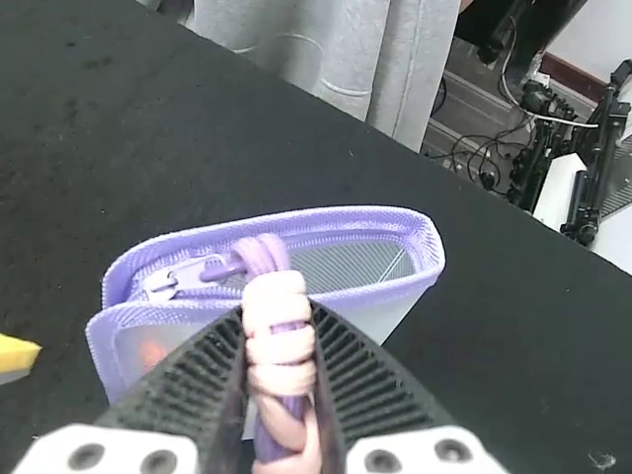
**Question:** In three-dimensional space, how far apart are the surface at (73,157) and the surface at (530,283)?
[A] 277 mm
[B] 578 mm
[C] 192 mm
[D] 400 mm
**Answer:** [D] 400 mm

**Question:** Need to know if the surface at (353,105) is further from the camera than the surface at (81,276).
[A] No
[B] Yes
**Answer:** [B] Yes

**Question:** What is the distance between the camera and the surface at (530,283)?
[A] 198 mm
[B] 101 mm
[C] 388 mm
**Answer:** [C] 388 mm

